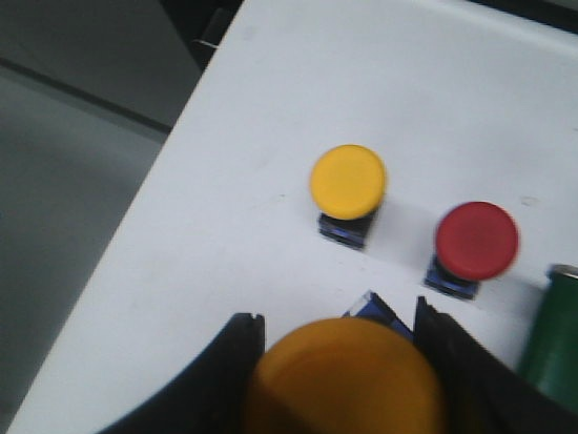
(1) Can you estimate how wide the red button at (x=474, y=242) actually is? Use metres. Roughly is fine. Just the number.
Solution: 0.04
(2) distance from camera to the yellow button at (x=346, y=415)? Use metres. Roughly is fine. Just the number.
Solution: 0.09
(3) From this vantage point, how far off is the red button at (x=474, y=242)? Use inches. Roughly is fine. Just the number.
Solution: 9
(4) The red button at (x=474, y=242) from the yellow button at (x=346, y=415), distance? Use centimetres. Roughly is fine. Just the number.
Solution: 16
